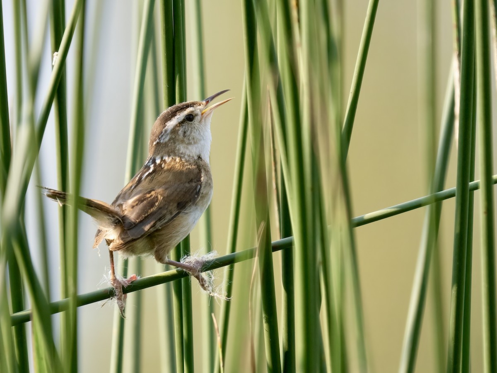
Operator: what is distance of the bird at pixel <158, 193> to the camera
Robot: 33.0 centimetres
